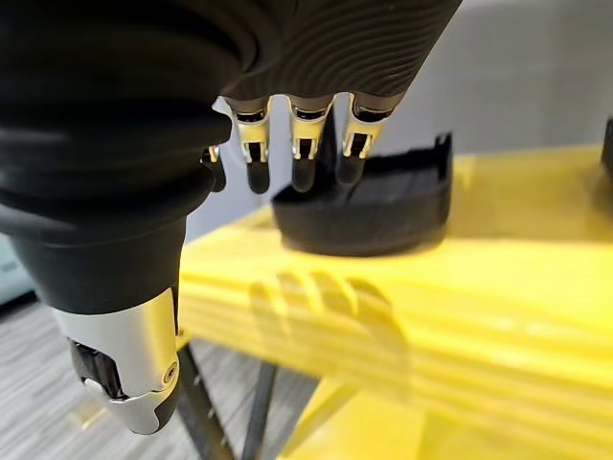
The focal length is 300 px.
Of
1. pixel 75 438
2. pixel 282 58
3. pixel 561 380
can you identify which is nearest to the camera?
pixel 282 58

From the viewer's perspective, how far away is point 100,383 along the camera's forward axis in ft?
0.257

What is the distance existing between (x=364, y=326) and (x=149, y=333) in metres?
0.119

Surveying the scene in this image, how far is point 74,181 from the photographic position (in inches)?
1.91

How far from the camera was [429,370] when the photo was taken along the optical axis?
152 mm

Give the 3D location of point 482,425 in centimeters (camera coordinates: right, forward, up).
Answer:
(9.1, 14.6, -8.6)

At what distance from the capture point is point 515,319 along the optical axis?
145 millimetres

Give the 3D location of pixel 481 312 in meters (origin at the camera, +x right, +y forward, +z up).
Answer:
(0.095, 0.152, -0.034)

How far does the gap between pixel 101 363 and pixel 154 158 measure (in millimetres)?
56

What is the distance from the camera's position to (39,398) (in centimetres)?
97.2

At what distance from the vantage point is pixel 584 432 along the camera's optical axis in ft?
0.403

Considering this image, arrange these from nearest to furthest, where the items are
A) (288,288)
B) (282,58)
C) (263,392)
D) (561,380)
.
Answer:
(282,58) → (561,380) → (288,288) → (263,392)

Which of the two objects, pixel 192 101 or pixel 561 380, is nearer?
pixel 192 101

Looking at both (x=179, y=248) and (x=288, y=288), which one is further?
(x=288, y=288)

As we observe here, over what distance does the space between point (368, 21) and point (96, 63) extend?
2.19 inches

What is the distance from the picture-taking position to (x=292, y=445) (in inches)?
21.31

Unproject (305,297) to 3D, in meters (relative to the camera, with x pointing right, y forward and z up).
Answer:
(0.008, 0.189, -0.033)

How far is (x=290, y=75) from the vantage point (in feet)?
0.267

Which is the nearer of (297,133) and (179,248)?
(179,248)

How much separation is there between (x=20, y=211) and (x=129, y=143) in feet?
0.070

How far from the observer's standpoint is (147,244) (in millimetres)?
64

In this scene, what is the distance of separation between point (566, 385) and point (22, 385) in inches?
56.53

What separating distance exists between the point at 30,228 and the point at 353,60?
7.9 cm
